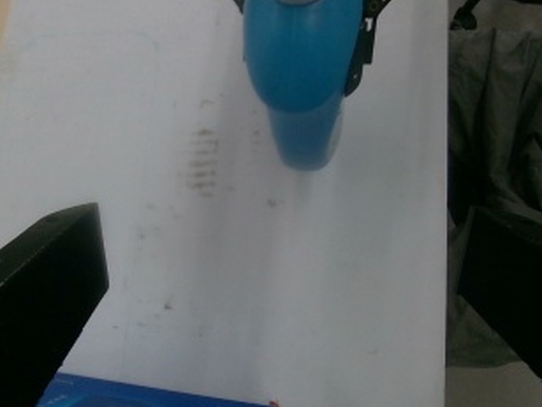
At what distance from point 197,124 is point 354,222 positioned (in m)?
0.187

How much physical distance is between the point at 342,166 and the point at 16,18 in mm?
425

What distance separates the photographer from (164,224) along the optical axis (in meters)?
0.379

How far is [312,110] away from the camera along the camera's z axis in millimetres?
185

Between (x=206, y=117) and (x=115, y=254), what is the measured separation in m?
0.170

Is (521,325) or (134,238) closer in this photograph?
(521,325)

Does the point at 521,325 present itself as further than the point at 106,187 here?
No

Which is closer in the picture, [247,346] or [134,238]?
[247,346]

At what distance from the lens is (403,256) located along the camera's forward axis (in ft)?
1.176

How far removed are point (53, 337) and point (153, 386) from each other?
32.6cm

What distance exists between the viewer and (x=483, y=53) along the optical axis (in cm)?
50.9

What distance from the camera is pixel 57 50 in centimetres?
42.3

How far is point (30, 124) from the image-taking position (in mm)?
410

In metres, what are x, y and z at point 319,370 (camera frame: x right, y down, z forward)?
(0.043, 0.150, 0.345)

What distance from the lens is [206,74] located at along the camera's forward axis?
40.4cm

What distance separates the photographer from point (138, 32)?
1.374ft

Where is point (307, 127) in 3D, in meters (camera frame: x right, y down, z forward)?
(0.019, -0.041, 0.211)

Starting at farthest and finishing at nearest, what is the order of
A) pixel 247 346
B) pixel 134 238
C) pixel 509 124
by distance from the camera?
pixel 509 124, pixel 134 238, pixel 247 346

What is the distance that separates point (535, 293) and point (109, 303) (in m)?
0.371

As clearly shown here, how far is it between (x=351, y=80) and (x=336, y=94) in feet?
0.125

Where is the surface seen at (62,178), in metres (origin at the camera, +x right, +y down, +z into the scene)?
(-0.227, -0.027, 0.396)

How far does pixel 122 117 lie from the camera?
1.321ft

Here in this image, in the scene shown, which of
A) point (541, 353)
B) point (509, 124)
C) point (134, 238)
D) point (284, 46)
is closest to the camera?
point (541, 353)
